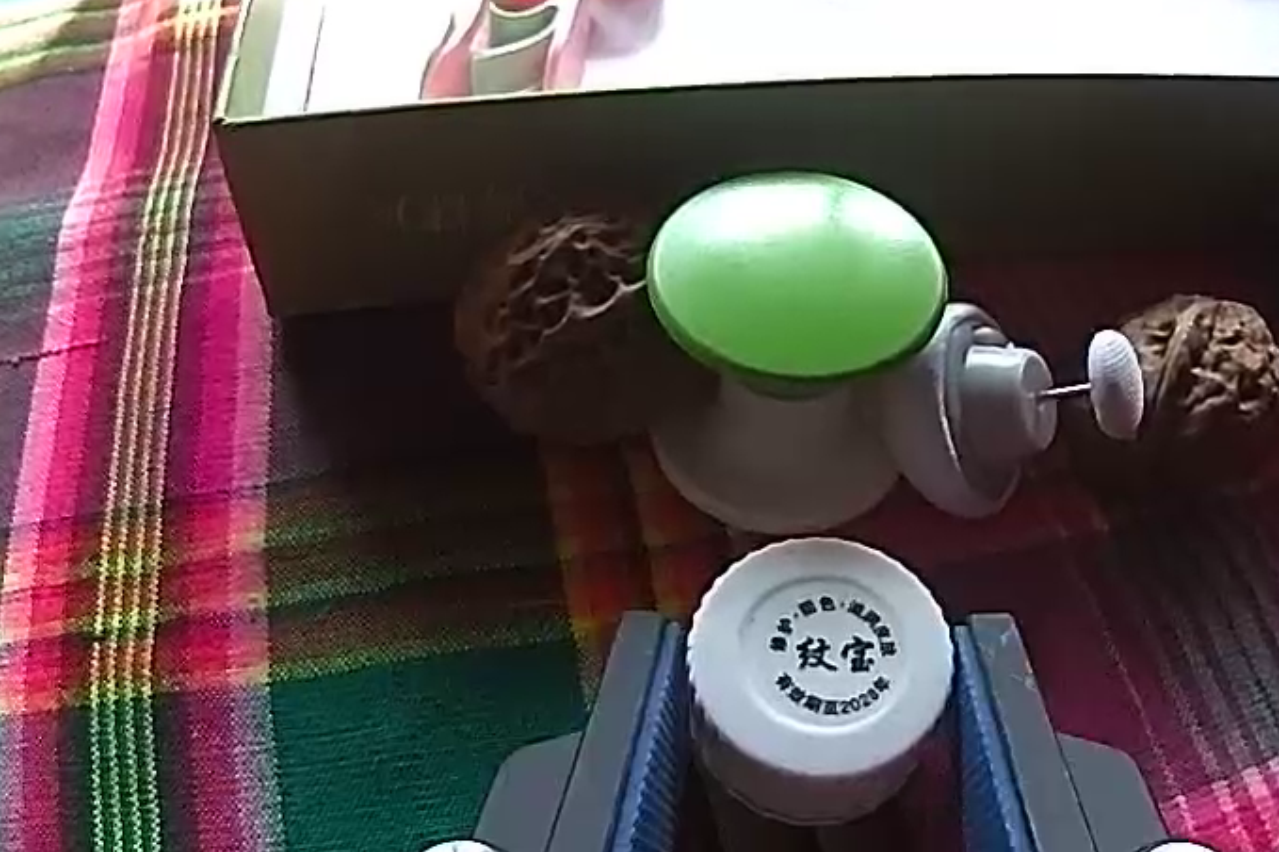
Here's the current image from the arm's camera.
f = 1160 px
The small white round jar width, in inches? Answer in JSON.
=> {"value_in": 1.0}
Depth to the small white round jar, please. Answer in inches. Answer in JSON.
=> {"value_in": 4.4}
